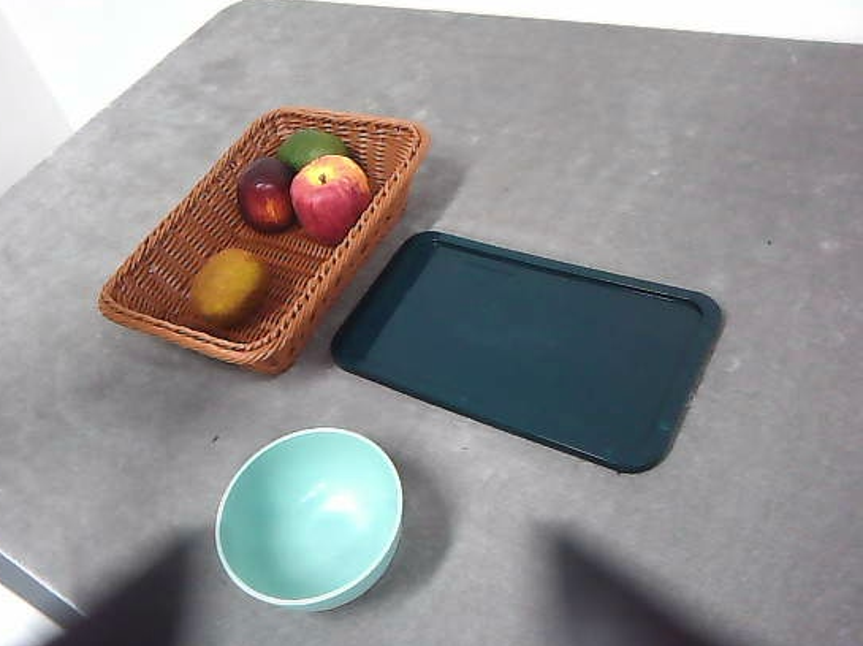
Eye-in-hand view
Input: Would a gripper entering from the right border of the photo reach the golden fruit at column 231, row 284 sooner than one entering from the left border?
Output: No.
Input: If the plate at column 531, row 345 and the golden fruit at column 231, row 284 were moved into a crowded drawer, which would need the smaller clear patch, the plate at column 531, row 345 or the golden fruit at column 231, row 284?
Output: The golden fruit.
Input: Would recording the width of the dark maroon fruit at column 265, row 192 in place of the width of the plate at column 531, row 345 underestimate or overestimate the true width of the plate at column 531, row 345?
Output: Underestimate.
